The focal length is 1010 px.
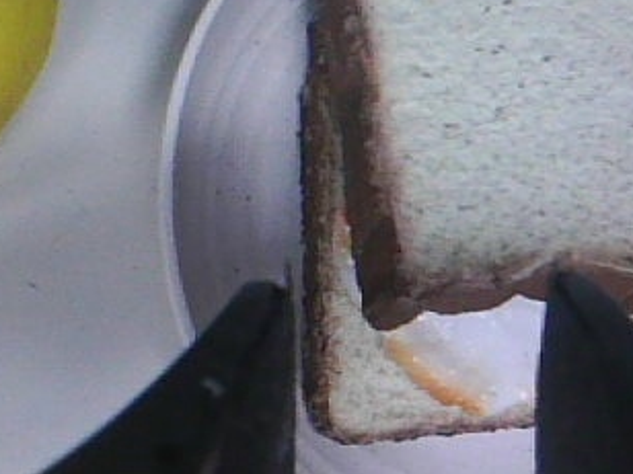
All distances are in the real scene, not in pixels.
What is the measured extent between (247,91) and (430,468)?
0.11m

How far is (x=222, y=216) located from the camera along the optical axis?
0.25 meters

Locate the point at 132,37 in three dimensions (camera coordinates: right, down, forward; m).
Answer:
(-0.047, -0.051, 0.258)

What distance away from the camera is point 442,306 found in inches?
8.67

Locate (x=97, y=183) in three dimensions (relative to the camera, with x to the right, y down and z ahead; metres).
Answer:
(-0.052, -0.013, 0.247)

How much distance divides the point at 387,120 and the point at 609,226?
0.196 feet

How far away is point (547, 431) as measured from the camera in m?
0.12

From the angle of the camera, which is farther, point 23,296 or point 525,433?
point 525,433

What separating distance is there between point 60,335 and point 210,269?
0.04 metres

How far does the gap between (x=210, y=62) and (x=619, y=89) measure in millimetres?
106

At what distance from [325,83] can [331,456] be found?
0.09m

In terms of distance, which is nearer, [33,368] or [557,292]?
[557,292]

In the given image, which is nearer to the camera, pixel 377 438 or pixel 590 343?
pixel 590 343

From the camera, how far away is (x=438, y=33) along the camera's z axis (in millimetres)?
242

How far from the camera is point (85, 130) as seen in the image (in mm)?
248

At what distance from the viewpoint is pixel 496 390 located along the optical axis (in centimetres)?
25.5

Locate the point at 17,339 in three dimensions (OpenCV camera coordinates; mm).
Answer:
(-65, 22, 236)

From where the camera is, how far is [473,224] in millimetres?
222

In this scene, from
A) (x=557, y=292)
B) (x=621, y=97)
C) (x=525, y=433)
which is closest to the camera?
(x=557, y=292)

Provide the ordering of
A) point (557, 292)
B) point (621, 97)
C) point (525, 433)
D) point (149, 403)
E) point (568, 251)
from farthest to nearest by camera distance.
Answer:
point (525, 433), point (621, 97), point (568, 251), point (557, 292), point (149, 403)

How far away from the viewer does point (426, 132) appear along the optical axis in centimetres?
22.8

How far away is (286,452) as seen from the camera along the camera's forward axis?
4.51 inches

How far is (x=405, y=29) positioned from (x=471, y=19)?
20 millimetres
